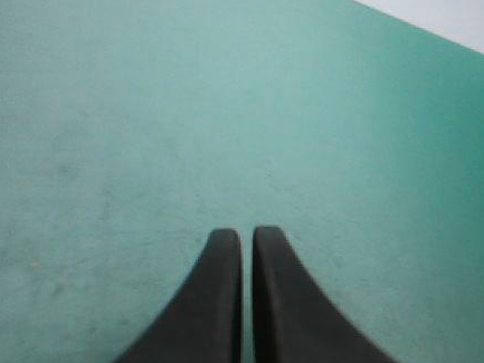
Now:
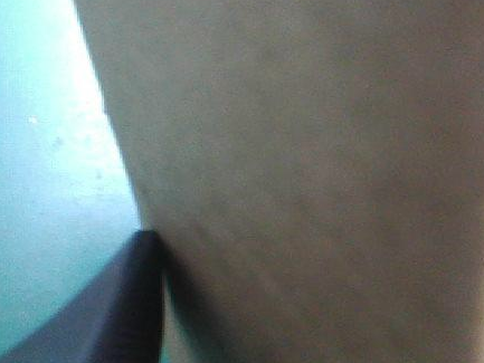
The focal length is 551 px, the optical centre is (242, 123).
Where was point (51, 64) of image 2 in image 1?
[67, 205]
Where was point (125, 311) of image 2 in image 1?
on the gripper
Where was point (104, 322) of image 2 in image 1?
on the gripper
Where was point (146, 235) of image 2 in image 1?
on the gripper
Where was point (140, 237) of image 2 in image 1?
on the gripper
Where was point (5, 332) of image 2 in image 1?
out of view
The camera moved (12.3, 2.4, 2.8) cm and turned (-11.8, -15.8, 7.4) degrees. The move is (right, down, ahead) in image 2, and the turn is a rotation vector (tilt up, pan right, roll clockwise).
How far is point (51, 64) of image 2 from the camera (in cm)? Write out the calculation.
In image 1: (67, 205)
Lens distortion: small
Corrected for the turn = (67, 205) rotated by (11.8, 15.8, -7.4) degrees = (230, 100)
Shift in x = 230 - 51 = 179 px
Pixels from centre = 230 - 242 = -12 px
Depth = (focal length * move right - pixels from centre * move ahead) / shift = (551 * 12.3 - (-12) * 2.8) / 179 = (6777.3 - (-33.6)) / 179 = 6810.9 / 179 = 38.0 cm
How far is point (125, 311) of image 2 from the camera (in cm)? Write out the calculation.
In image 1: it moves with the camera, so can't triangulate
Depth: about 8.7 cm
